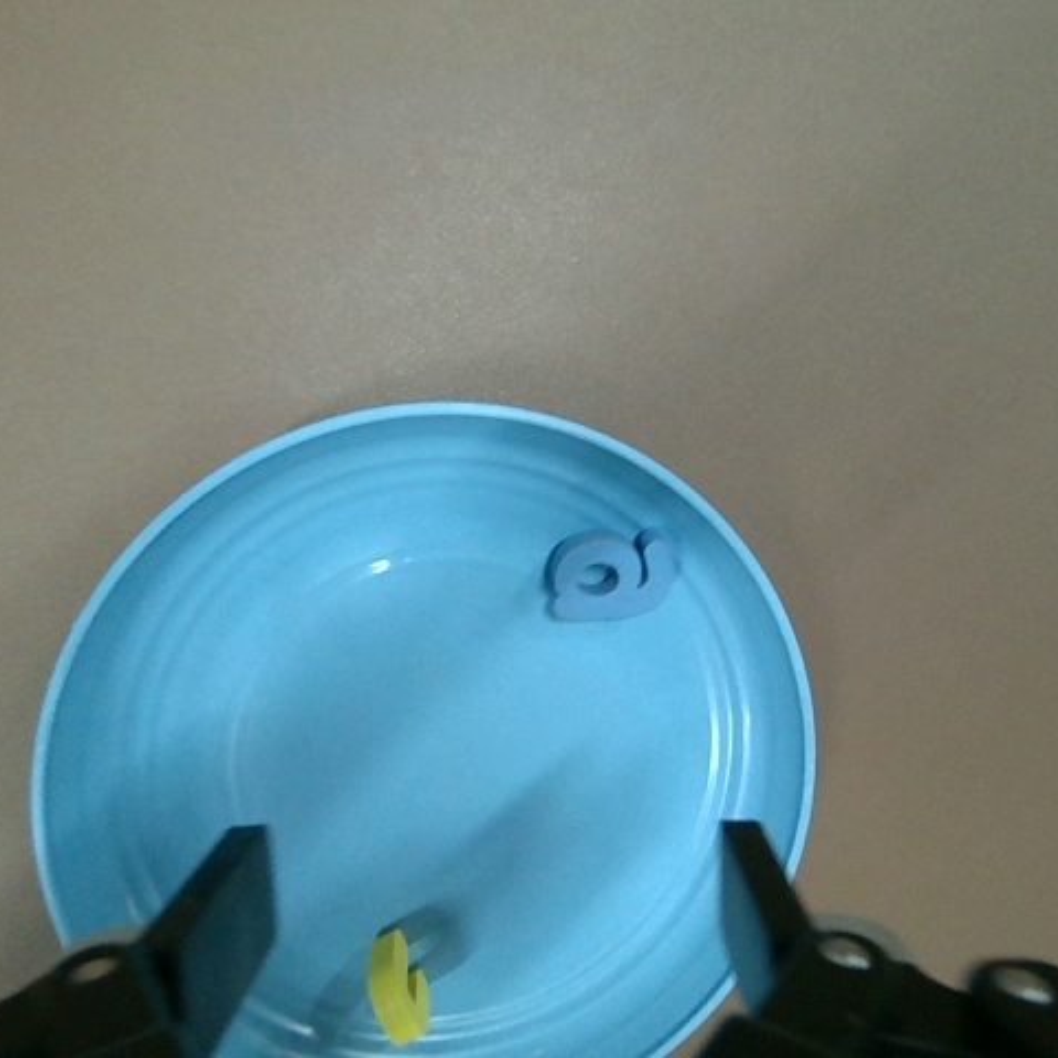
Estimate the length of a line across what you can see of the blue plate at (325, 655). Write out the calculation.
Real size ≈ 19.4 cm
Opposite edges: (40, 730), (812, 730)
Apparent size = 812 − 40 = 772 px
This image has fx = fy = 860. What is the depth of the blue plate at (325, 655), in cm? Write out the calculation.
Depth = focal length × real size ÷ apparent size = 860 × 19.4 ÷ 772 = 21.6 cm
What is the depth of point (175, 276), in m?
0.216
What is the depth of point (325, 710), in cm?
23.1
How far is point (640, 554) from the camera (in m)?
0.234
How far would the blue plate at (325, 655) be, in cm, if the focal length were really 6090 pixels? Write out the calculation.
Depth = focal length × real size ÷ apparent size = 6090 × 19.4 ÷ 772 = 153.0 cm
